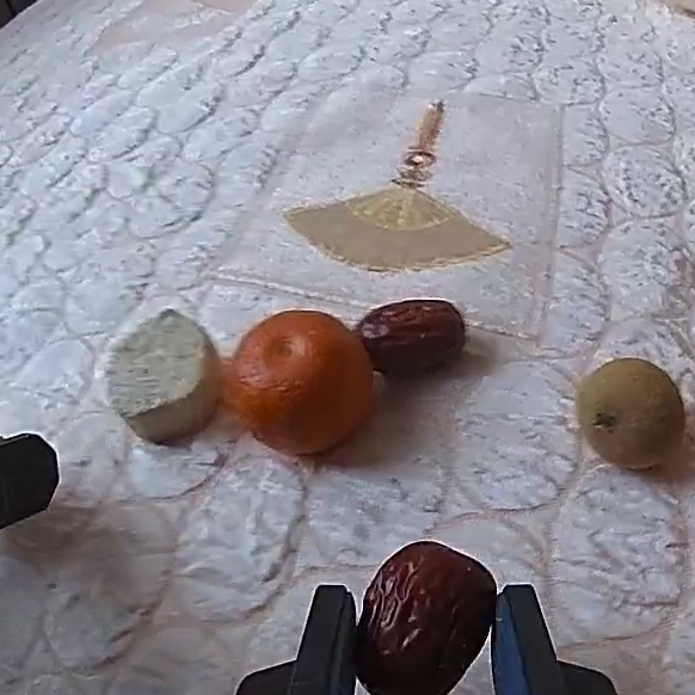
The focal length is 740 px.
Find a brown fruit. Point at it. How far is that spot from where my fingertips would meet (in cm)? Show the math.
Where the fingertips would meet: pixel (413, 627), depth ≈ 12.9 cm
Brown fruit: pixel (434, 597), depth ≈ 11.5 cm
Ahead = object depth - fingertip depth = 11.5 - 12.9 = -1.4 cm
Right of the fingertips ≈ 0.3 cm
Down from the fingertips ≈ -0.9 cm
Total distance = sqrt(ahead^2 + right^2 + down^2) = sqrt((-1.4)^2 + 0.3^2 + (-0.9)^2) = 1.7 cm
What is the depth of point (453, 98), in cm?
28.2
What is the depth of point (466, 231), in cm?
22.7
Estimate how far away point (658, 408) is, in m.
0.153
